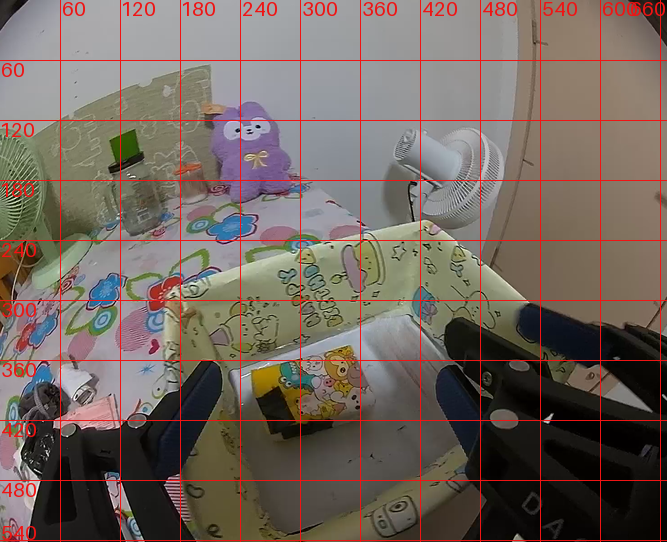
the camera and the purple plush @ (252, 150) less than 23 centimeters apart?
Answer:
Nope
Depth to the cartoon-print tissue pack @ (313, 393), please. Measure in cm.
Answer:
16.6 centimeters
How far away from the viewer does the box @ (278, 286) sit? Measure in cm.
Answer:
17.3 centimeters
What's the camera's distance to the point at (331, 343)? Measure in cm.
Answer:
21.8 centimeters
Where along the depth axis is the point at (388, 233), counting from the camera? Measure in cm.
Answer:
19.5 centimeters
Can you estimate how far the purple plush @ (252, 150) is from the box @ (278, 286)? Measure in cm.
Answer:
38.5 centimeters
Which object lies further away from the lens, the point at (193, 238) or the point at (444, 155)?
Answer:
The point at (444, 155)
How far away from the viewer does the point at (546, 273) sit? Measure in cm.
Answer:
88.0 centimeters
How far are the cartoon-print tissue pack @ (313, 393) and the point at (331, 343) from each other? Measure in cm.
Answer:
5.7 centimeters
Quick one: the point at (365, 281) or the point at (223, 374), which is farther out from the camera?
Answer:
The point at (365, 281)
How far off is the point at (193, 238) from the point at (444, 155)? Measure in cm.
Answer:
57.4 centimeters
